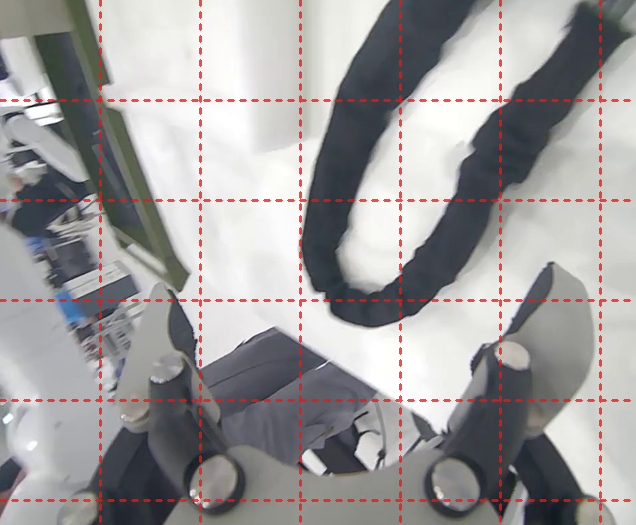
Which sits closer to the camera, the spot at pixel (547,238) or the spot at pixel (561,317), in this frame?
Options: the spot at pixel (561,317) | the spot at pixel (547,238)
the spot at pixel (561,317)
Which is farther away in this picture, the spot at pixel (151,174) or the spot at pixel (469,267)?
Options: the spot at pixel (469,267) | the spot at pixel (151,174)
the spot at pixel (151,174)
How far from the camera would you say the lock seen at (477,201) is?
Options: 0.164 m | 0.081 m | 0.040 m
0.164 m
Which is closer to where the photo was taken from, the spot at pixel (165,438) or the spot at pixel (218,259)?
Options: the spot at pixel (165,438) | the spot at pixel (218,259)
the spot at pixel (165,438)
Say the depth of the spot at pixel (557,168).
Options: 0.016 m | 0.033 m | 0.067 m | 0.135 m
0.135 m
